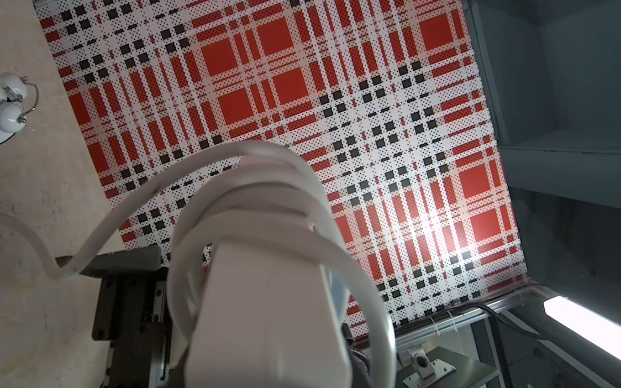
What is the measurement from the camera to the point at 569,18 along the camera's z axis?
2.683 metres

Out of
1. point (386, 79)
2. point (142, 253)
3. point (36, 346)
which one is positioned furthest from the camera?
point (386, 79)

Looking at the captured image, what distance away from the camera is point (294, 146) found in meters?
0.759

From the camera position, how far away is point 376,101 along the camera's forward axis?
77.6 centimetres

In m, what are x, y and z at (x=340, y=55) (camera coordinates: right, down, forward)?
(0.069, -0.315, 0.742)

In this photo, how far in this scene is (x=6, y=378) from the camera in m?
0.321

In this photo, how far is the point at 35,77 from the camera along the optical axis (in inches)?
19.22

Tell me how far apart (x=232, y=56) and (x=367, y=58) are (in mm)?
327

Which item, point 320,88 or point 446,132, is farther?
point 446,132

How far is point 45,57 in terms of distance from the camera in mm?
528

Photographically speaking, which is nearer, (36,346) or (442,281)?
(36,346)

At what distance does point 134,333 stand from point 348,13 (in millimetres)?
742

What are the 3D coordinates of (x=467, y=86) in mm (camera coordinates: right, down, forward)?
(380, -255, 813)

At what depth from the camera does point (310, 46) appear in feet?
2.381

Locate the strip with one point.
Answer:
(264, 326)

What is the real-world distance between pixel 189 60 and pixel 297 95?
10.64 inches

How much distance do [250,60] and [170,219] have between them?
0.419 m

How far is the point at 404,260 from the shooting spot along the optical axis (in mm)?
862
